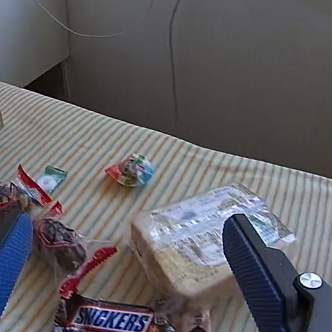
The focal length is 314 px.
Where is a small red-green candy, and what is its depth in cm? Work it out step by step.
Pixel: (132, 170)
Endpoints: (123, 159), (139, 187)
Apparent size = √((139 - 123)² + (187 - 159)²) = 32 px
True size ≈ 3.2 cm
Distance = focal length · true size / apparent size = 314 · 3.2 / 32 = 31.4 cm
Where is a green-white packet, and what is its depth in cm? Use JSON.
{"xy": [52, 178], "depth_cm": 30.4}
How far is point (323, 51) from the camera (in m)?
0.497
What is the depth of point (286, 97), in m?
0.585
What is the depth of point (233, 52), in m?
0.595
